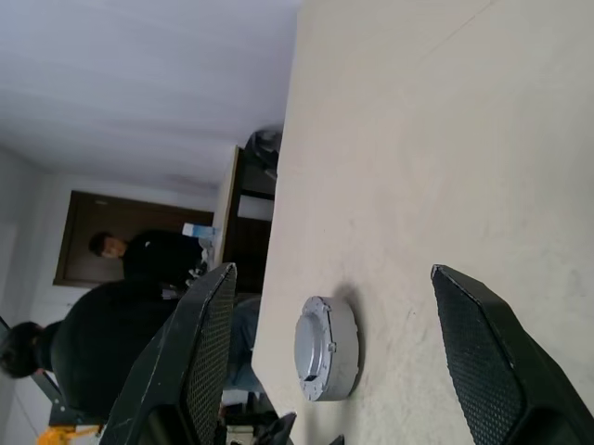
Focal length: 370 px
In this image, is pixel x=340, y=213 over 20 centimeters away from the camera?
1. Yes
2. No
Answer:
1
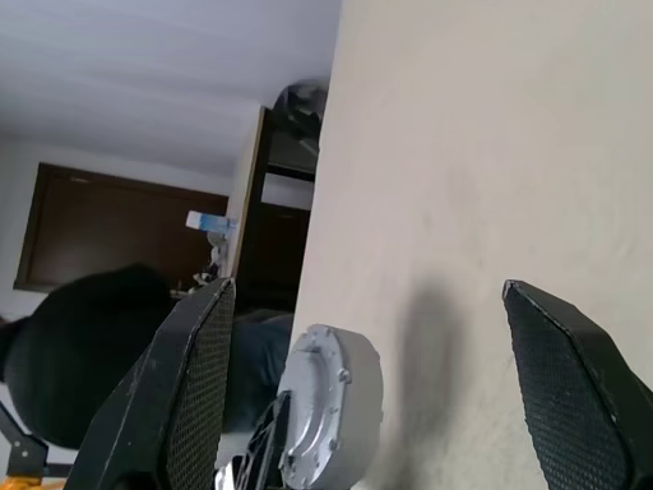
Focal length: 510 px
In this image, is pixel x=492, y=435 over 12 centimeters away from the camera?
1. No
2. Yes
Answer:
2
